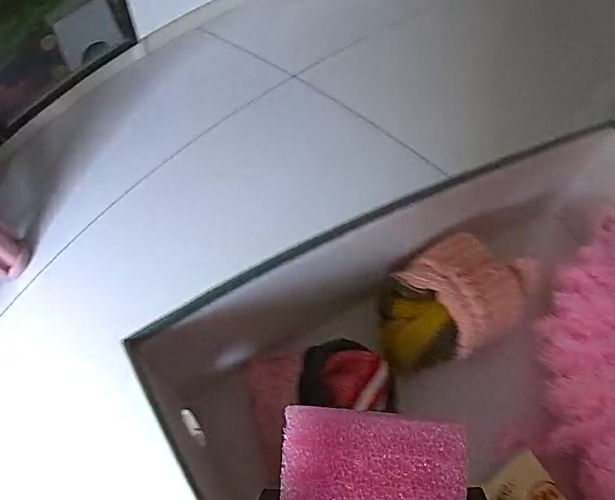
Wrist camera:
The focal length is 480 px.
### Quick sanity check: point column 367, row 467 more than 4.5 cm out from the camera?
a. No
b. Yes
b

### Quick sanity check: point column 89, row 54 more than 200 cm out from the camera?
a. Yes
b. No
b

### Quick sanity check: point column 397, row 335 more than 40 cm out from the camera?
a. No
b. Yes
a

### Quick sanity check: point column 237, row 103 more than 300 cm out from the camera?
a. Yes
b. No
b

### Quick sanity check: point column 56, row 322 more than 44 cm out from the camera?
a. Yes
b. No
a

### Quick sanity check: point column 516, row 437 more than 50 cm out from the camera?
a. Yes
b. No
b

